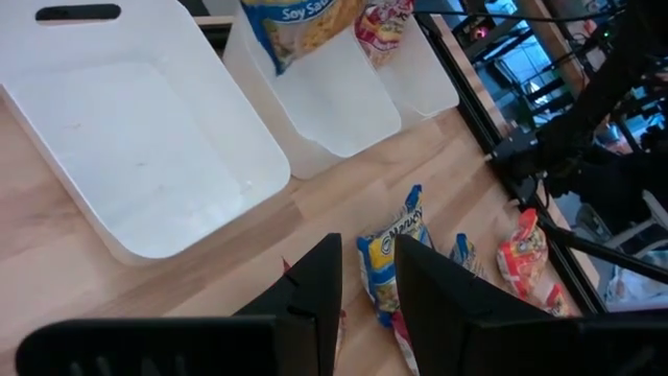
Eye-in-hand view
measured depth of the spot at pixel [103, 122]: 11.3 in
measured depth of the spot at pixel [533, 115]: 121.8 in
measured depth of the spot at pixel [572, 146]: 23.1 in
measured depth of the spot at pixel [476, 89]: 31.0 in
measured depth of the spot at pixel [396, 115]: 16.5 in
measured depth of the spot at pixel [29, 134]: 9.6 in
